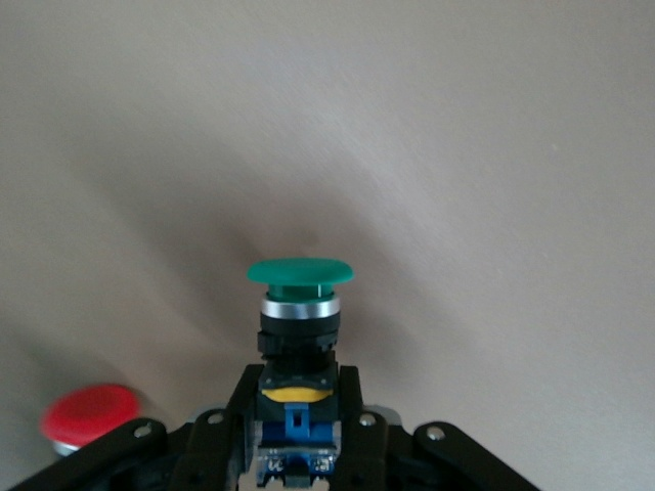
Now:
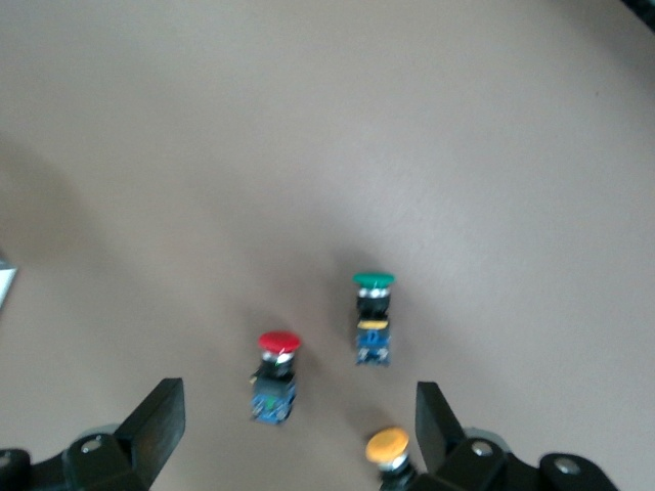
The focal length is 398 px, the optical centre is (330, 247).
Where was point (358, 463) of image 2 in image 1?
out of view
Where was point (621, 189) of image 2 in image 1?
out of view
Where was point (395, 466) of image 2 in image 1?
out of view
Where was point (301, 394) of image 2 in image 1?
out of view
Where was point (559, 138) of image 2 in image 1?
[629, 37]
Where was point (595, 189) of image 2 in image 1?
out of view
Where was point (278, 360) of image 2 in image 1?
hidden
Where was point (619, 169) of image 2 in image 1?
out of view
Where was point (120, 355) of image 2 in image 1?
out of view
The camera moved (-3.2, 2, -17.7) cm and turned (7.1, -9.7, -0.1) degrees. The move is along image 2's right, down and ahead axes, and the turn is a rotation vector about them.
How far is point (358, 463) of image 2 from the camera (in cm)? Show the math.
In image 1: out of view, so can't triangulate
Estimated depth ≈ 37.6 cm
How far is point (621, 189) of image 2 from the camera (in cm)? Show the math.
In image 1: out of view, so can't triangulate
Estimated depth ≈ 33.8 cm
